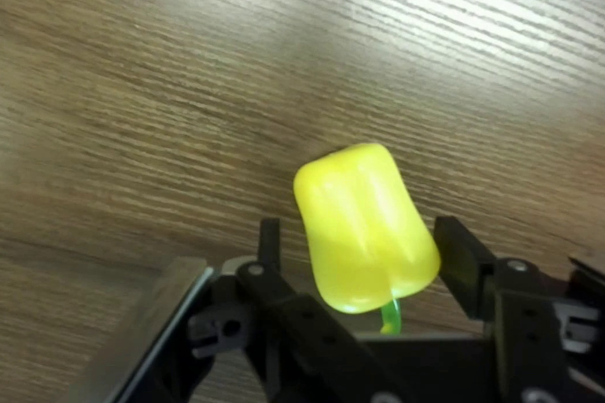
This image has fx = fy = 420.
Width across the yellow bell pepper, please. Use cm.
4.2
